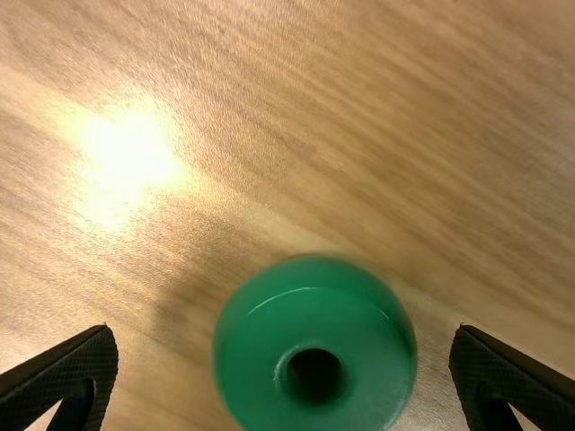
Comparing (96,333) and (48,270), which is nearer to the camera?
(96,333)

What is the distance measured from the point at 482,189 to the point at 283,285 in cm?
6.5

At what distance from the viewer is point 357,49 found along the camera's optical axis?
96 mm

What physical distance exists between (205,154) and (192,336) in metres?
0.058

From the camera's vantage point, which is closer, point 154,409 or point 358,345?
point 358,345

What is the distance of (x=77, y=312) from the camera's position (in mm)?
111

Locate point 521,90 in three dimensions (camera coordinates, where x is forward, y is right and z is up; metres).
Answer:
(0.097, 0.068, 0.036)

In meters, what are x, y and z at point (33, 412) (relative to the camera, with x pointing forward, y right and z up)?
(0.066, -0.048, -0.038)

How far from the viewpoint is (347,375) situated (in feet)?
0.298

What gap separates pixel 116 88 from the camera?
0.099 meters

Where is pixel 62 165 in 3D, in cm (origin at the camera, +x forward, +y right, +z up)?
(10.3, -6.6, 1.5)

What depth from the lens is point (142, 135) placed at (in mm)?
101

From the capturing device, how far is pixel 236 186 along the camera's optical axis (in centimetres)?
10.3

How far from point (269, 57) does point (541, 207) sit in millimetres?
91

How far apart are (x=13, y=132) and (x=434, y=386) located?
0.153 metres

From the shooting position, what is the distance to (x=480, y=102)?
0.098 m

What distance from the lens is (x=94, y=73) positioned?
0.099m

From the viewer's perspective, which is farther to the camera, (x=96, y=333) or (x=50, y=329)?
(x=50, y=329)

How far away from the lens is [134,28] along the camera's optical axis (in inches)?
3.80

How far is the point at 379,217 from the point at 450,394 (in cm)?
6.5

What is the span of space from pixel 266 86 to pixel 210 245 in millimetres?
50
